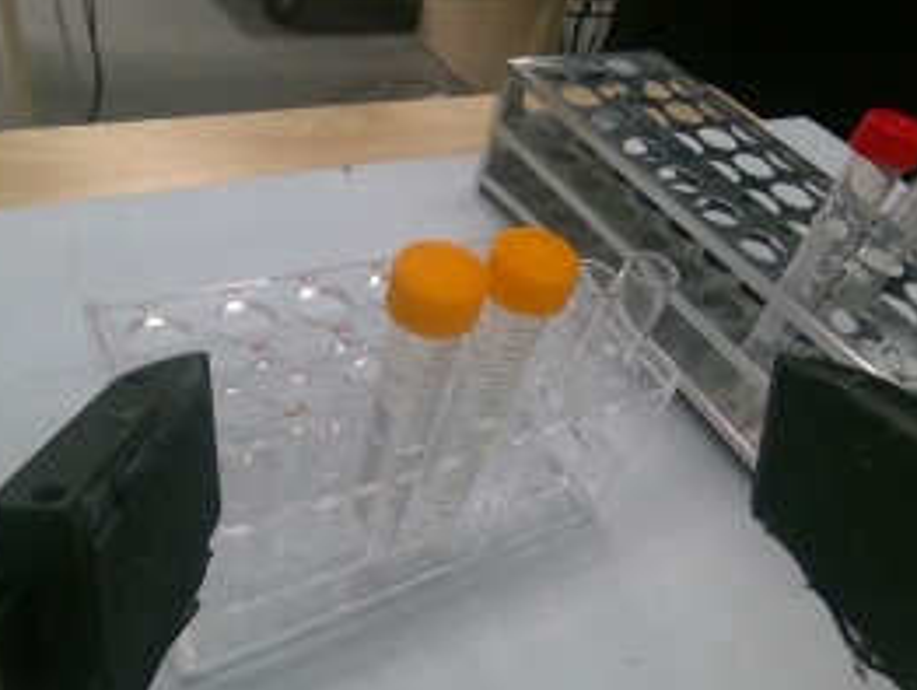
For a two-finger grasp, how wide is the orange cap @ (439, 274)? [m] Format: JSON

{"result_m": 0.020}

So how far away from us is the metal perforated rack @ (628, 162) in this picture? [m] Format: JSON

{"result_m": 0.318}

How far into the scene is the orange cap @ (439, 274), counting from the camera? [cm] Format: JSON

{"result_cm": 15.8}

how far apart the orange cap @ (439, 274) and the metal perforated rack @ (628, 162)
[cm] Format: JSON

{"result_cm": 19.5}

